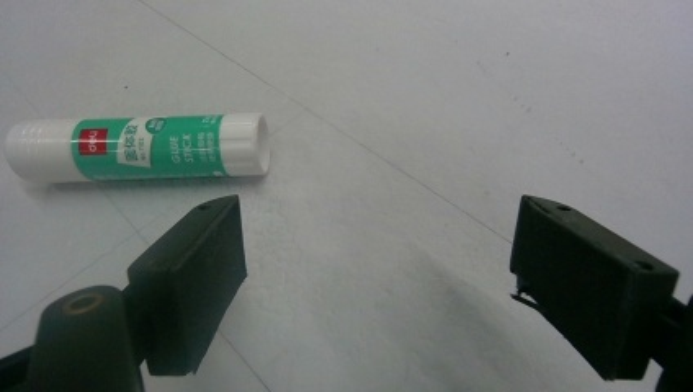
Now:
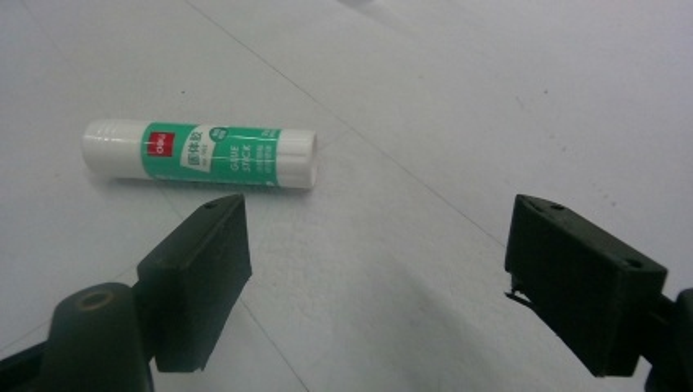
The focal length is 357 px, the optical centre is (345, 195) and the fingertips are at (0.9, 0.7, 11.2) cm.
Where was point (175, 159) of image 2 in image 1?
[111, 156]
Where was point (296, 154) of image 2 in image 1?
[240, 138]
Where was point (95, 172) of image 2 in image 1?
[27, 179]
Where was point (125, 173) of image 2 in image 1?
[60, 177]
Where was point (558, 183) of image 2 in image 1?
[524, 146]
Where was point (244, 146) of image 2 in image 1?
[184, 135]
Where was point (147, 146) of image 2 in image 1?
[79, 145]
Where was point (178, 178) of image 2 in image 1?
[119, 177]
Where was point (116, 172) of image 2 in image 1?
[50, 176]
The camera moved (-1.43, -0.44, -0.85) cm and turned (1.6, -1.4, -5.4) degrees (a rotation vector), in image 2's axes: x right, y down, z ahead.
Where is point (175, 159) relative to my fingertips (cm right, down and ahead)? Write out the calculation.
Same point in image 1: (111, 156)
Lens distortion: small
With the camera's turn undone = (111, 156) rotated by (-1.6, 1.4, 5.4) degrees = (128, 146)
Shift in x = 128 - 175 = -47 px
Pixels from centre = 128 - 345 = -217 px
Depth = (focal length · move right - pixels from centre · move ahead) / shift = (357 · (-1.43) - (-217) · (-0.85)) / (-47) = (-510.51 - 184.45) / (-47) = -694.96 / (-47) = 14.8 cm
Right of the camera = (x - centre x) · depth / focal length = (175 - 345) · 14.8 / 357 = -7.0 cm
Down from the camera = (y - centre y) · depth / focal length = (159 - 195) · 14.8 / 357 = -1.5 cm
Offset = (right, down, depth) - fingertips = (-7.0, -1.5, 14.8) - (0.9, 0.7, 11.2) = (-7.9, -2.2, 3.6) cm
Would closing now pinch that exact spot? no
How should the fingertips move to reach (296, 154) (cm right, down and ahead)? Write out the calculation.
Same point in image 1: (240, 138)
Lens distortion: small
With the camera's turn undone = (240, 138) rotated by (-1.6, 1.4, 5.4) degrees = (255, 139)
Shift in x = 255 - 296 = -41 px
Pixels from centre = 255 - 345 = -90 px
Depth = (focal length · move right - pixels from centre · move ahead) / shift = (357 · (-1.43) - (-90) · (-0.85)) / (-41) = (-510.51 - 76.5) / (-41) = -587.01 / (-41) = 14.3 cm
Right of the camera = (x - centre x) · depth / focal length = (296 - 345) · 14.3 / 357 = -2.0 cm
Down from the camera = (y - centre y) · depth / focal length = (154 - 195) · 14.3 / 357 = -1.6 cm
Offset = (right, down, depth) - fingertips = (-2.0, -1.6, 14.3) - (0.9, 0.7, 11.2) = (-2.9, -2.3, 3.1) cm
Would closing now pinch that exact spot? no
